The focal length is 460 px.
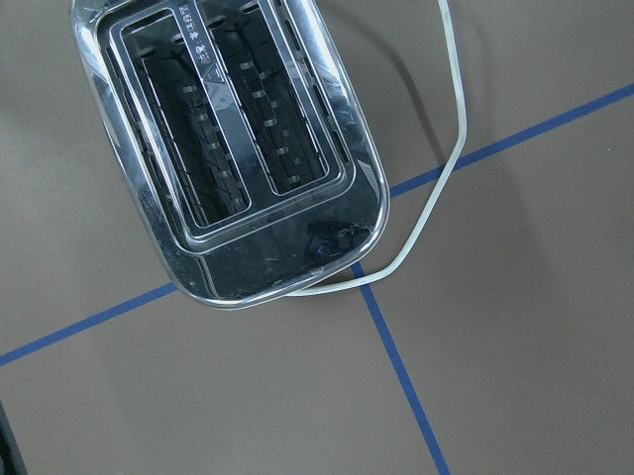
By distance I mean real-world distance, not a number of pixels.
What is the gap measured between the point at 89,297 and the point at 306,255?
310 millimetres

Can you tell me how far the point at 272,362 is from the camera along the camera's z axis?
0.465 meters

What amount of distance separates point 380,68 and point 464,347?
0.291m

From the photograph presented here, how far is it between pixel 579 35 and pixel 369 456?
0.467 m

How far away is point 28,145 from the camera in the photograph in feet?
1.616

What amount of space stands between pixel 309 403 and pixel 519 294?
0.765 feet

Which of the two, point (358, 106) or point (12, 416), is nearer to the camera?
point (358, 106)

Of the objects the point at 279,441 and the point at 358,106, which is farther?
the point at 279,441

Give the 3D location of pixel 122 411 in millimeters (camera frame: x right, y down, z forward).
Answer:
(-201, 178, 474)

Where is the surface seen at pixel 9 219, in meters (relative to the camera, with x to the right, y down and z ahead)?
(-0.330, -0.022, 0.491)

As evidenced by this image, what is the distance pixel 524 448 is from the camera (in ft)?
1.454

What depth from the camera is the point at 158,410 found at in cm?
47.2

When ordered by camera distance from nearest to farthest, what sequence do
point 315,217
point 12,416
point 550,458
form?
point 315,217
point 550,458
point 12,416

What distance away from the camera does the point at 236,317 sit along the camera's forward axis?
18.49 inches

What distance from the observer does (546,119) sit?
1.487 ft

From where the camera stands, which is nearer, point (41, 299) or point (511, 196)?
point (511, 196)

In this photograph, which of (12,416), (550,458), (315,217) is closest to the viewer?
(315,217)

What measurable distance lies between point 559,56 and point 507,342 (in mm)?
288

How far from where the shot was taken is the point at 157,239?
28.9cm

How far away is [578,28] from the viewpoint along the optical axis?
0.454m

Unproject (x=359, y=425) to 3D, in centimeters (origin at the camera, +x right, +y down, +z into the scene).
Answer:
(4.2, 18.4, 45.6)

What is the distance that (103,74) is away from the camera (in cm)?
29.6

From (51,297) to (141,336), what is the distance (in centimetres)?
10.7
